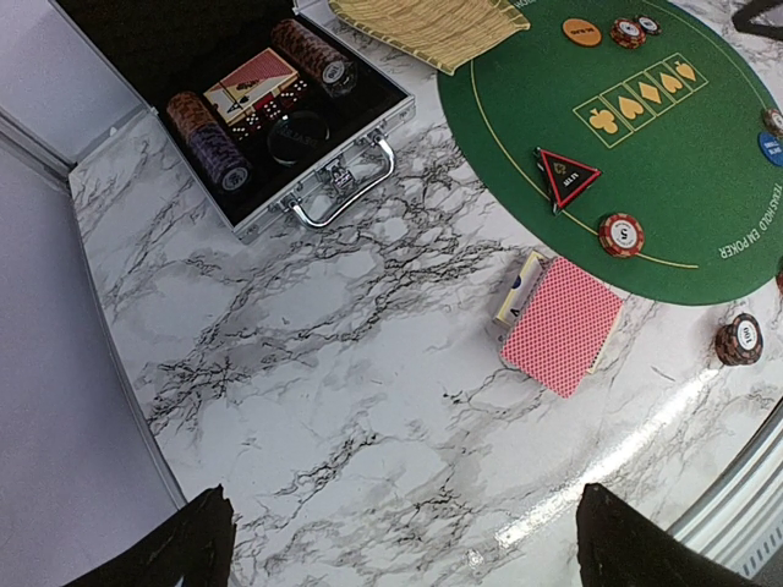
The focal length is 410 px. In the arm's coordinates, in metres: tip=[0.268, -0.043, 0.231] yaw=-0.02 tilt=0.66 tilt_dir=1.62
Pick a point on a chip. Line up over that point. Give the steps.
Chip: at (620, 235)
Going straight down, the gripper lands at: (419, 435)
Gap right in the image: about 0.182 m
Gap up in the image: about 0.159 m
Image right, in the arm's axes = (cos(yaw), sin(yaw)) = (cos(-0.02), sin(-0.02)) = (1.000, -0.020)
Image up, in the arm's axes = (-sin(yaw), cos(yaw)) = (0.020, 1.000)
Move = gap right * image right + gap up * image up = 0.182 * (1.000, -0.020) + 0.159 * (0.020, 1.000) = (0.185, 0.155) m
New position = tip + move = (0.268, -0.043) + (0.185, 0.155) = (0.453, 0.112) m
Length of the move = sqrt(0.185^2 + 0.155^2) = 0.241 m
Lined up already (within 0.02 m)? 0.241 >= 0.02, so no
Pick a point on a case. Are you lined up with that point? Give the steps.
Case: at (169, 48)
Going straight down, the gripper lands at: (419, 435)
Gap right in the image: about -0.233 m
Gap up in the image: about 0.348 m
Image right, in the arm's axes = (cos(yaw), sin(yaw)) = (cos(-0.02), sin(-0.02)) = (1.000, -0.020)
Image up, in the arm's axes = (-sin(yaw), cos(yaw)) = (0.020, 1.000)
Move = gap right * image right + gap up * image up = -0.233 * (1.000, -0.020) + 0.348 * (0.020, 1.000) = (-0.226, 0.353) m
New position = tip + move = (0.268, -0.043) + (-0.226, 0.353) = (0.042, 0.310) m
Length of the move = sqrt((-0.226)^2 + 0.353^2) = 0.419 m
Lined up (within 0.02 m)? 0.419 >= 0.02, so no
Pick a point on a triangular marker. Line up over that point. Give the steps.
Triangular marker: at (569, 176)
Going straight down, the gripper lands at: (419, 435)
Gap right in the image: about 0.141 m
Gap up in the image: about 0.216 m
Image right, in the arm's axes = (cos(yaw), sin(yaw)) = (cos(-0.02), sin(-0.02)) = (1.000, -0.020)
Image up, in the arm's axes = (-sin(yaw), cos(yaw)) = (0.020, 1.000)
Move = gap right * image right + gap up * image up = 0.141 * (1.000, -0.020) + 0.216 * (0.020, 1.000) = (0.145, 0.213) m
New position = tip + move = (0.268, -0.043) + (0.145, 0.213) = (0.413, 0.170) m
Length of the move = sqrt(0.145^2 + 0.213^2) = 0.258 m
Lined up already (within 0.02 m)? 0.258 >= 0.02, so no
